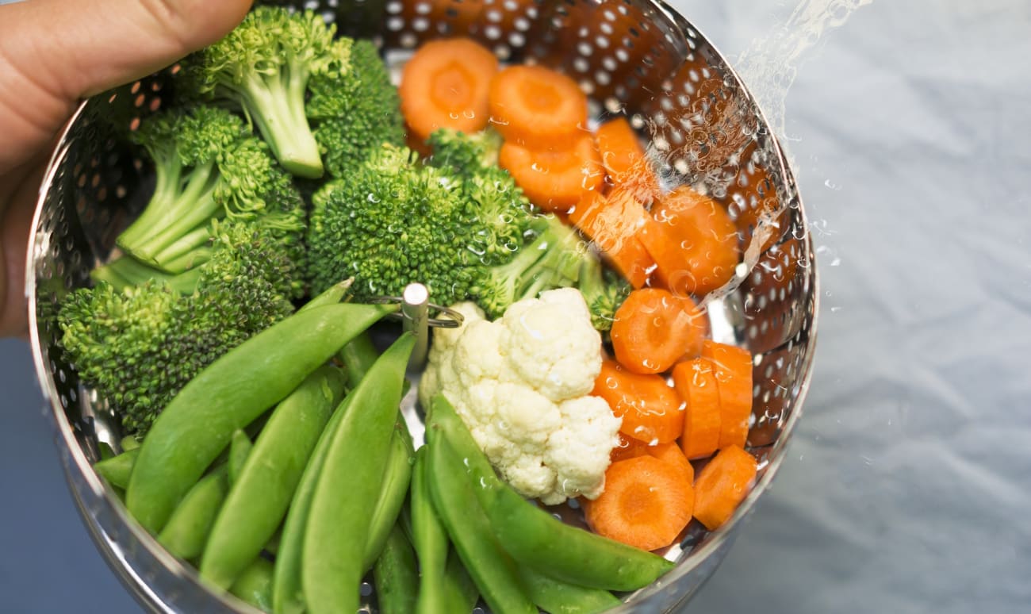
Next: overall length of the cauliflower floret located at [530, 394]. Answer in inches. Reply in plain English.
2.1 inches.

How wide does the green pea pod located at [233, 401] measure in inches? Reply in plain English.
Maybe 0.6 inches.

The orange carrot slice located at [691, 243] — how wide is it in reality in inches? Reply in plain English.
About 1.0 inches.

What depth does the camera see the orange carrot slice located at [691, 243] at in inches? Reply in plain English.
I'd say 10.7 inches.

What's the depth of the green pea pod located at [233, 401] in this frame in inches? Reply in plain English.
Maybe 9.3 inches.

